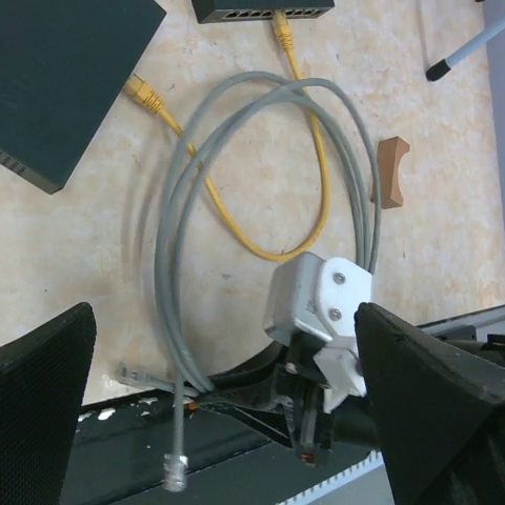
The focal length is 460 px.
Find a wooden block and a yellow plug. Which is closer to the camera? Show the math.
Wooden block: at (392, 146), depth ≈ 50.4 cm
Yellow plug: at (138, 89), depth ≈ 32.2 cm
Compare the depths: 32.2 < 50.4
Closer: yellow plug
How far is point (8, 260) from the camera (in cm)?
28.0
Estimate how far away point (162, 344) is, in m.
0.34
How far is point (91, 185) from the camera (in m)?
0.31
